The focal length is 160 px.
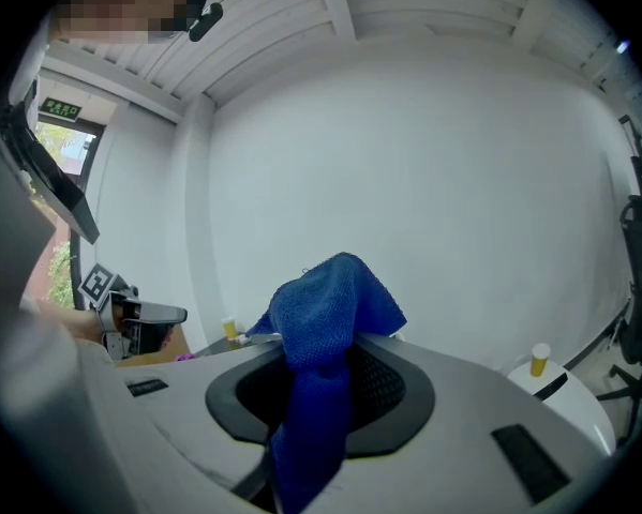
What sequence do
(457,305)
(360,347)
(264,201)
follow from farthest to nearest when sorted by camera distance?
(264,201) → (457,305) → (360,347)

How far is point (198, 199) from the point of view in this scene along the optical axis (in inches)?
46.91

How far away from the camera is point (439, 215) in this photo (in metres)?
0.813

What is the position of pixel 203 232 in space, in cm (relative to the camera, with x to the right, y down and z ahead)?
(-101.6, -20.0, 121.2)

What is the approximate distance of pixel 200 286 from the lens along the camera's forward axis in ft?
3.746

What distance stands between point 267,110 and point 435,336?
2156 millimetres

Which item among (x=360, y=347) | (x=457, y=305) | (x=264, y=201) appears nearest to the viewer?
(x=360, y=347)

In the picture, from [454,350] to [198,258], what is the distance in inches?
79.13

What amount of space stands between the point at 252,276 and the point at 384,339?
121.9 cm

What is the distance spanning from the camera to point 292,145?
103.2 centimetres

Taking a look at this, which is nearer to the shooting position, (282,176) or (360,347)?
(360,347)

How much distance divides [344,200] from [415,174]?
1.549 feet

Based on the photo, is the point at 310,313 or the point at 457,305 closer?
the point at 310,313

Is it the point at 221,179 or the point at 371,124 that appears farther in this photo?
the point at 221,179

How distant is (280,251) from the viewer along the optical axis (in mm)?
1094

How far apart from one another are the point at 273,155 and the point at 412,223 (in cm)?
107.8

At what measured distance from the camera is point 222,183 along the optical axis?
4.016 ft

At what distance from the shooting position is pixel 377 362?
6.9 cm

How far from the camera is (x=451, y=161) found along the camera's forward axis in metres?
0.758

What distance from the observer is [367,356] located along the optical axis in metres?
0.077

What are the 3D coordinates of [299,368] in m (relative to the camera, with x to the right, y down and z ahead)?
(-0.012, 0.063, 0.081)

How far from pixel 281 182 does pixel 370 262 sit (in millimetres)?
816

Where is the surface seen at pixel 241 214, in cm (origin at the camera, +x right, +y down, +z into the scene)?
(-62.3, -32.9, 117.7)
